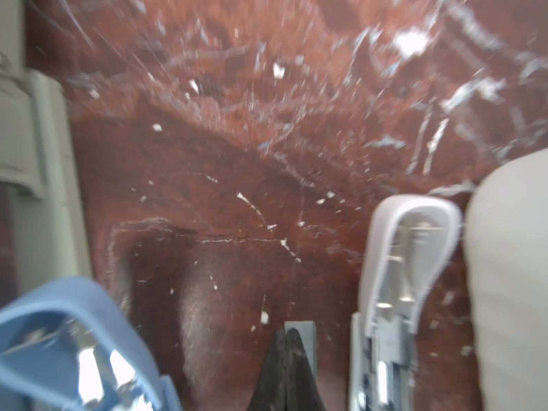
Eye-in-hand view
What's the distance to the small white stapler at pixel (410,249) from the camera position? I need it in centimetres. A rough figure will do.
Close to 9 cm.

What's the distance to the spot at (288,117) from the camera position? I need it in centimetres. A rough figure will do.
12 cm, roughly.

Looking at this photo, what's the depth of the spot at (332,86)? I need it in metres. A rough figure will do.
It's about 0.12 m away.

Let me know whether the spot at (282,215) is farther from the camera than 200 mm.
No.

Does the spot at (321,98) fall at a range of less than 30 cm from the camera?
Yes.

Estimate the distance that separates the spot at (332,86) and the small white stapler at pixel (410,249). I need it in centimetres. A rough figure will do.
That's roughly 8 cm.

